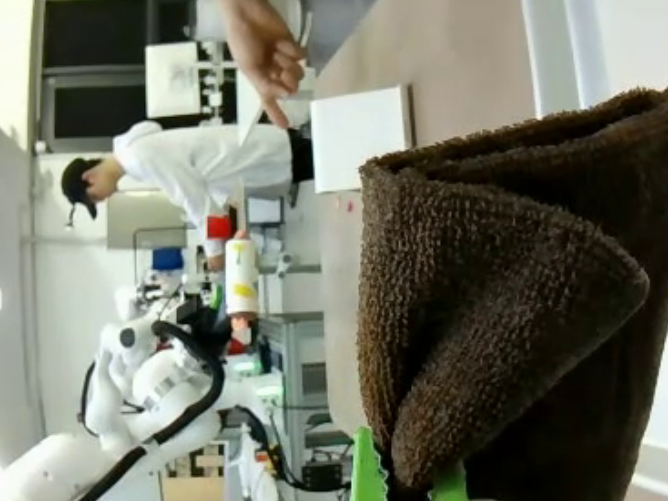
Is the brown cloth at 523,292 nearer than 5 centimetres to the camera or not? nope
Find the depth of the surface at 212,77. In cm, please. About 488.8 centimetres.
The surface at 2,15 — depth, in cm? Roughly 473.8 centimetres from the viewpoint.
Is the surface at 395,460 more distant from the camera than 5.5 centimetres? yep
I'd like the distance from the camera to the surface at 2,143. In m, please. It's 4.673 metres away.
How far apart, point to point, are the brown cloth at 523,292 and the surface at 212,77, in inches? About 198.5 inches apart.
